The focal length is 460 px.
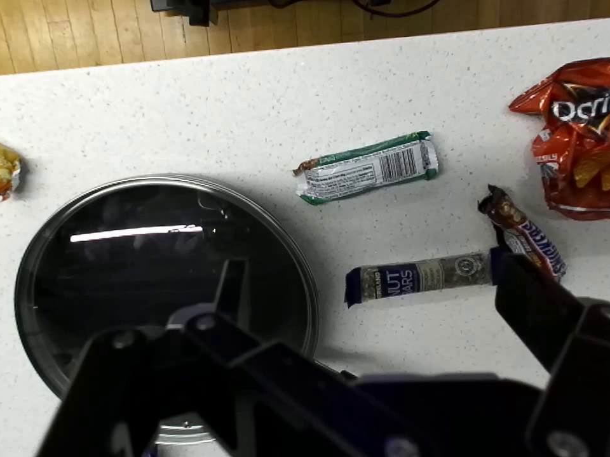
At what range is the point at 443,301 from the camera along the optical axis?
1.651ft

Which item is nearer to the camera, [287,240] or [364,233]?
[287,240]

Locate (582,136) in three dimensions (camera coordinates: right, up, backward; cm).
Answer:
(24.3, 8.1, -41.6)

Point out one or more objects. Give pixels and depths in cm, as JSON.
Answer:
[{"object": "nut bar", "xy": [419, 277], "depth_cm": 46.7}]

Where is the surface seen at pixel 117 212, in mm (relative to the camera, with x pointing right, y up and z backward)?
(-182, 15, -444)

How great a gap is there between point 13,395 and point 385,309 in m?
0.432

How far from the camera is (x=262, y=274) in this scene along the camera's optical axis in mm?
477

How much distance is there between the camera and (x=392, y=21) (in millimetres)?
1196

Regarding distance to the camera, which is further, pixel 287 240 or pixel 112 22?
pixel 112 22

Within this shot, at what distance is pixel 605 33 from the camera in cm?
42.0

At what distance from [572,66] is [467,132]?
0.343 feet

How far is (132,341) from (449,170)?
15.90 inches

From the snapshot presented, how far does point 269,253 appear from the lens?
46.8 cm

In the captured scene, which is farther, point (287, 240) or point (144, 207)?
point (144, 207)

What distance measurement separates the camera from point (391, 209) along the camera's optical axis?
466mm

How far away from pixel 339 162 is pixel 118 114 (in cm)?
21.0

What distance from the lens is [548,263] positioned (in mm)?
460

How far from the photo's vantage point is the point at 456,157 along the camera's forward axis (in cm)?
45.1
